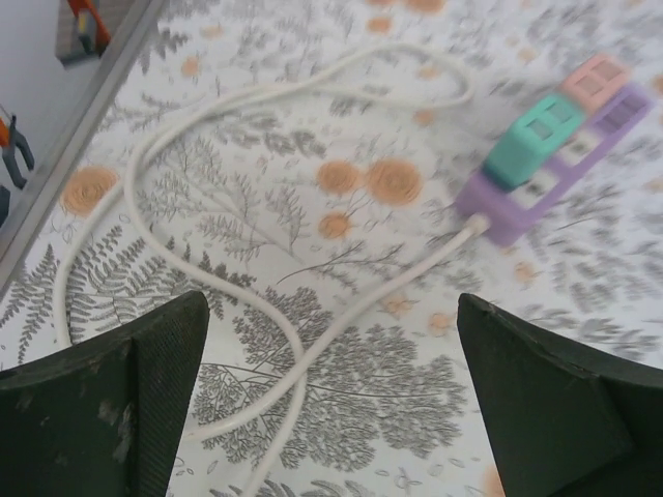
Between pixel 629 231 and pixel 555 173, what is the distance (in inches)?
2.96

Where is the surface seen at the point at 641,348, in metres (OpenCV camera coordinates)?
(0.196, 0.062, 0.250)

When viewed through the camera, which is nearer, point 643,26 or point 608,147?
point 608,147

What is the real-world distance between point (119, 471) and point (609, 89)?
0.292 meters

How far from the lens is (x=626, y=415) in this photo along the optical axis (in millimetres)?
62

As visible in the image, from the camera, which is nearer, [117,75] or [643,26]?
[117,75]

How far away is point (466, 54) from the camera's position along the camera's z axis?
347 mm

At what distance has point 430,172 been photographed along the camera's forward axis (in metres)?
0.299

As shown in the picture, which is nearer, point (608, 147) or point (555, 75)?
point (608, 147)

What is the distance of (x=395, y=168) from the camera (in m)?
0.300

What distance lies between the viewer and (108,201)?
0.921 feet

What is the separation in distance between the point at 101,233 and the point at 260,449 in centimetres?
17.7

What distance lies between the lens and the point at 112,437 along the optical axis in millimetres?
86

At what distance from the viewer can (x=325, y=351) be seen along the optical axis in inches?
9.73

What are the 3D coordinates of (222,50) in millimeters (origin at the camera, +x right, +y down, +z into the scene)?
(-90, -171, 345)

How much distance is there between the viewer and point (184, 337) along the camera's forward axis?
126 mm

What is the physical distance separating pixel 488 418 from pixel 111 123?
326mm
